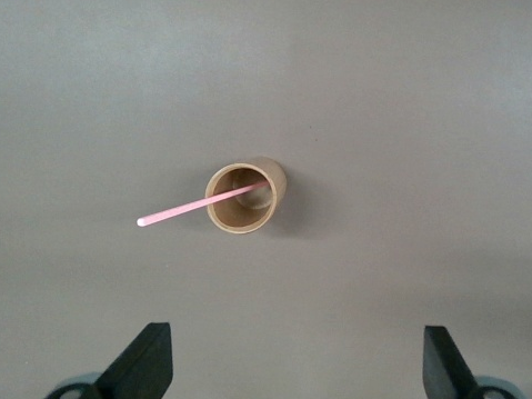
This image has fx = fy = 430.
Q: From the gripper, is the tan cup located at (244, 212) toward the right or left edge of the image?
A: left
Q: is the pink chopstick located at (166, 215) close enough for the fingertips if they can only reach 540 mm?
A: yes
Q: In the direction the gripper is pointing, would moving 180 mm take the fingertips beyond the tan cup located at (244, 212)?
A: no
